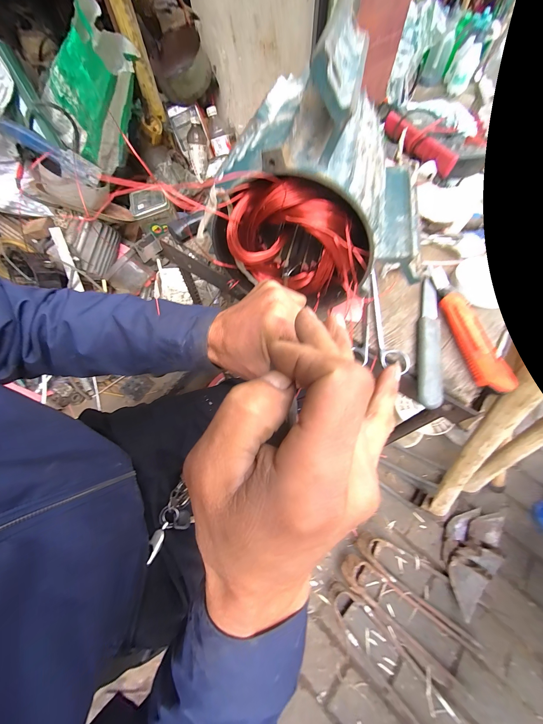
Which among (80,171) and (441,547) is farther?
(441,547)

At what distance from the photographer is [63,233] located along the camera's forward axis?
73.5 centimetres

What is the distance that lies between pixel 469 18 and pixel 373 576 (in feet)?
10.031

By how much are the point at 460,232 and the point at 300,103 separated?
33.5 cm

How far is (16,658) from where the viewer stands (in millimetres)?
147

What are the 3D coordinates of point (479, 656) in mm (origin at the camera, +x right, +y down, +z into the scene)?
(639, 904, 750)

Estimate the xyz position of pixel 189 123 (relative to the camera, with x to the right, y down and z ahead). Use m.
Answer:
(-0.278, -0.807, 0.825)

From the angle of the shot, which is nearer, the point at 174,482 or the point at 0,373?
the point at 0,373

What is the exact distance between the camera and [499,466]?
2.025ft

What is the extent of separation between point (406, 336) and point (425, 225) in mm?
216

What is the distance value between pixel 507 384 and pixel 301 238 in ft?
0.958

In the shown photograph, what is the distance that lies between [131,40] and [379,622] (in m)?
1.875

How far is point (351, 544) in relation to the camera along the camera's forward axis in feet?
2.808

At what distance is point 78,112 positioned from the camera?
0.651 metres

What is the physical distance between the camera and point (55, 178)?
67.4 centimetres

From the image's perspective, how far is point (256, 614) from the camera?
114 millimetres

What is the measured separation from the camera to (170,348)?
0.232 meters

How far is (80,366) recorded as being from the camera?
0.262 m

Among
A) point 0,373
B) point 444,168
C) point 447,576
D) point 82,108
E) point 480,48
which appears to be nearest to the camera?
point 0,373

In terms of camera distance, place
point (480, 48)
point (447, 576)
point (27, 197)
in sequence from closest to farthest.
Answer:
point (27, 197) → point (447, 576) → point (480, 48)

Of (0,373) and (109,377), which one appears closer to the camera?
(0,373)

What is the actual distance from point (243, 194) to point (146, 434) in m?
0.454

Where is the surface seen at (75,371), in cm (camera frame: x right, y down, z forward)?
(-21.7, 1.1, 27.1)
